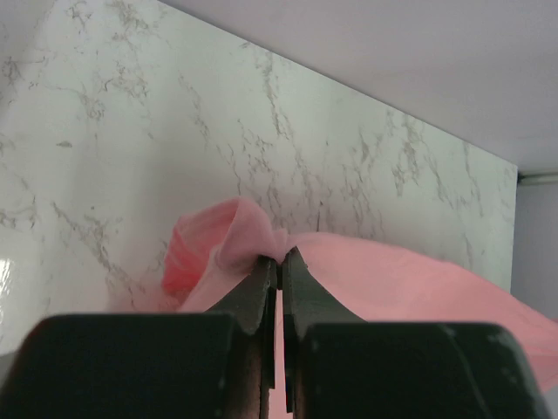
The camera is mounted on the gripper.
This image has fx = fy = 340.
Question: Of the spot at pixel (459,132) and the spot at pixel (5,146), which sits deeper in the scene?
Answer: the spot at pixel (459,132)

Question: Estimate the true distance between the spot at pixel (119,351) and the spot at pixel (219,48). Roughly is fine.
Answer: 43 cm

Question: Checking: how far is the spot at pixel (285,250) from my camera right now? Roughly is fine.
Answer: 13 cm

